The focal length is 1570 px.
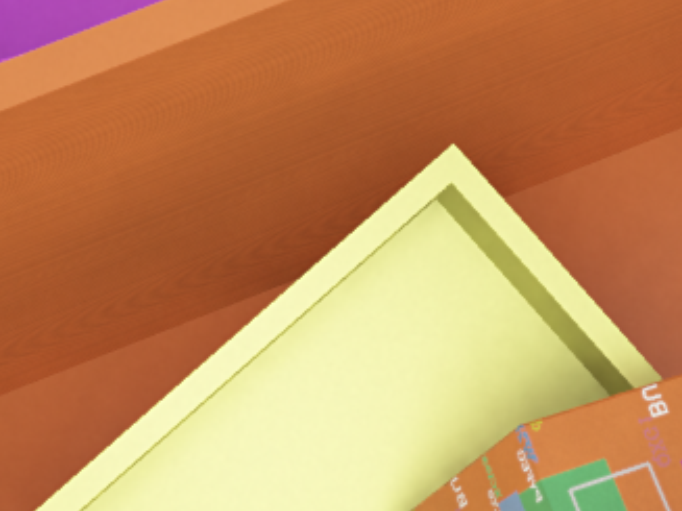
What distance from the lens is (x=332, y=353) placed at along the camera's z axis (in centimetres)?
46.3

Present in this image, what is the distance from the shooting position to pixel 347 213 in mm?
553

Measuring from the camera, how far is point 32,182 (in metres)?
0.440

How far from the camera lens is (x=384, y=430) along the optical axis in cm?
46.2

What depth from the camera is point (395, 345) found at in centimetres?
46.3

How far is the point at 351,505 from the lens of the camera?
1.511 feet
